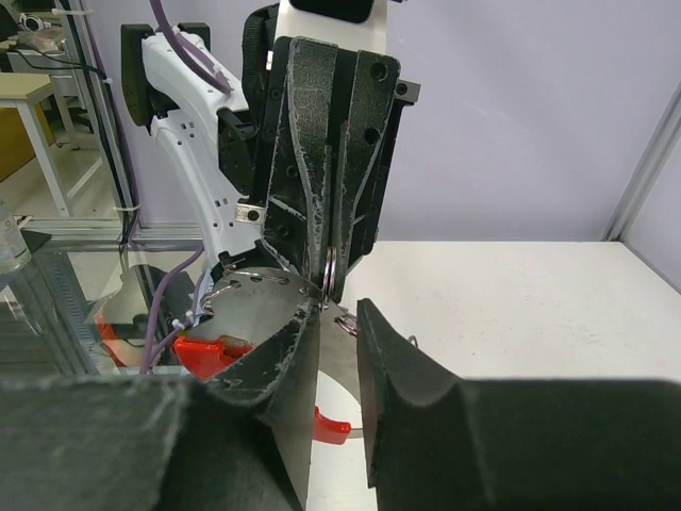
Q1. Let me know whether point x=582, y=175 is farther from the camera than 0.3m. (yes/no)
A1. Yes

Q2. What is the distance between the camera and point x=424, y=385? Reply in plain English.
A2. The camera is separated from point x=424, y=385 by 0.074m.

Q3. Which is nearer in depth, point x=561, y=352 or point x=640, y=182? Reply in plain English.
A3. Comparing point x=561, y=352 and point x=640, y=182, the smaller distance from the camera belongs to point x=561, y=352.

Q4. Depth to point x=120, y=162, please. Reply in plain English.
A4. The range from the camera to point x=120, y=162 is 0.709m.

